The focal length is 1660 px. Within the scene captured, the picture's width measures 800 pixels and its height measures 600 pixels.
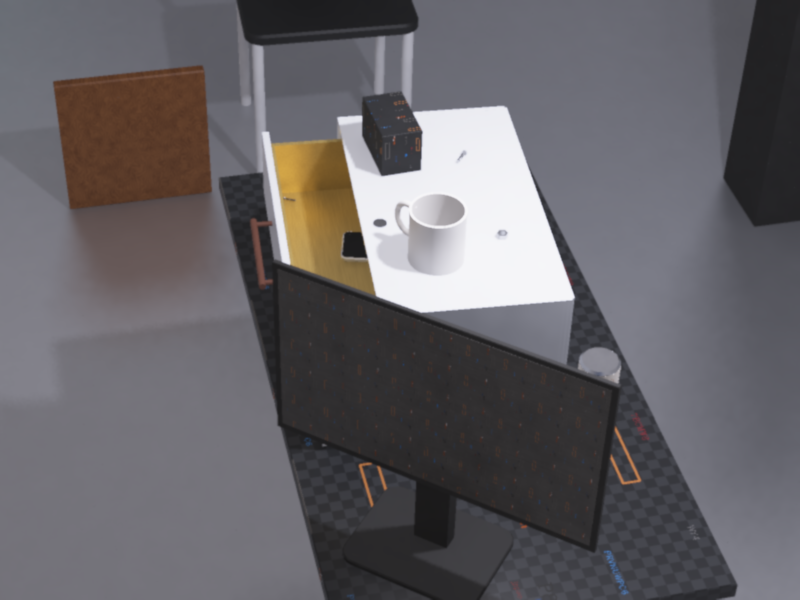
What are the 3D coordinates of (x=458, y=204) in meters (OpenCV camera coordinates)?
(0.089, -0.145, 2.512)

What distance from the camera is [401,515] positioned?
2.51m

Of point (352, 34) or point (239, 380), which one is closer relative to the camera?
point (239, 380)

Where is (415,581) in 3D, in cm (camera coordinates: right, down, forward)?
(2.3, 41.0, 241.4)

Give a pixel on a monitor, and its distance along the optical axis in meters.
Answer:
(441,431), 2.300 meters

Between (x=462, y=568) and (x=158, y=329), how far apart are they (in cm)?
167.3

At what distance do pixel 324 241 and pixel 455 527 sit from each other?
569 mm

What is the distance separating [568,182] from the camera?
173.98 inches

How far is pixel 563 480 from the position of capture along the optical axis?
223.9 centimetres

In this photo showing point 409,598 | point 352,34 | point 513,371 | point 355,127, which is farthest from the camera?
point 352,34

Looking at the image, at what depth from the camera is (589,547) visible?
7.527ft

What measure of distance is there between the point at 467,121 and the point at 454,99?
1.90 metres

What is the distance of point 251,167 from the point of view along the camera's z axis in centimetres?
443.7

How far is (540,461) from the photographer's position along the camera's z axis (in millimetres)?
2239

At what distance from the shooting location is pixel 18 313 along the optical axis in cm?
396.7

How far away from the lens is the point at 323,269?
2730mm

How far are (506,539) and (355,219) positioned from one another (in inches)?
25.73

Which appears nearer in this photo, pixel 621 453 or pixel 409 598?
pixel 409 598
